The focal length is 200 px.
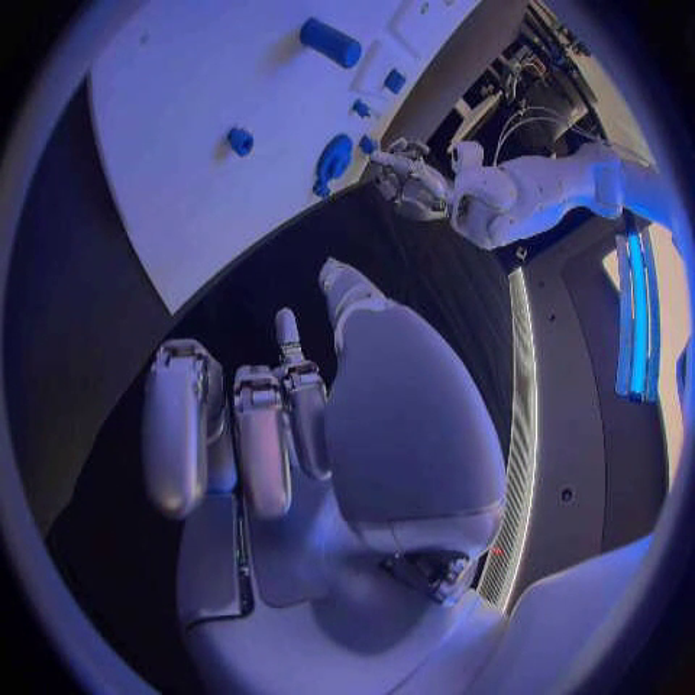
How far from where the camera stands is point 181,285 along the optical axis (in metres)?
0.149

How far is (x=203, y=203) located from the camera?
0.359 ft

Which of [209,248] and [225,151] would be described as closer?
[225,151]

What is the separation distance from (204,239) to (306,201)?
0.170m

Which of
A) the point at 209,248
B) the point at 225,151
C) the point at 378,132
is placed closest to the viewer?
the point at 225,151

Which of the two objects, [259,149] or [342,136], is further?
[342,136]

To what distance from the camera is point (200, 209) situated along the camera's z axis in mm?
111

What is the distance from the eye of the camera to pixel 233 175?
0.117 m

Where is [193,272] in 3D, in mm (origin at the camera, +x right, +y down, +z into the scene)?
(-146, -58, 154)

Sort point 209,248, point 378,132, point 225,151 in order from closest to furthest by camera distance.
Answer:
point 225,151, point 209,248, point 378,132

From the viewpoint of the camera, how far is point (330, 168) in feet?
0.704

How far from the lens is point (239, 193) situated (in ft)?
0.451

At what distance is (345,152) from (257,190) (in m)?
0.127

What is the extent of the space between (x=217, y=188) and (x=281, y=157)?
0.226ft

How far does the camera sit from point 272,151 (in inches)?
5.17

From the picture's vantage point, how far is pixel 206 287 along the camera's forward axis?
0.195 metres

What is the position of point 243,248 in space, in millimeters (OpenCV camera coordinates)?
(-122, -98, 214)

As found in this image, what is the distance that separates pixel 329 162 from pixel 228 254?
15.2cm

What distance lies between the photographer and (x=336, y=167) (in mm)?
214

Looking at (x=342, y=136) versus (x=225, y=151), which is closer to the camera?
(x=225, y=151)

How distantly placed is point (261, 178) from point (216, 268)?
9.6 cm

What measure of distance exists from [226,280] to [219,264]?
1.43 inches

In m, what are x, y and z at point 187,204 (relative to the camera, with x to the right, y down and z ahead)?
(-0.107, -0.078, 0.096)
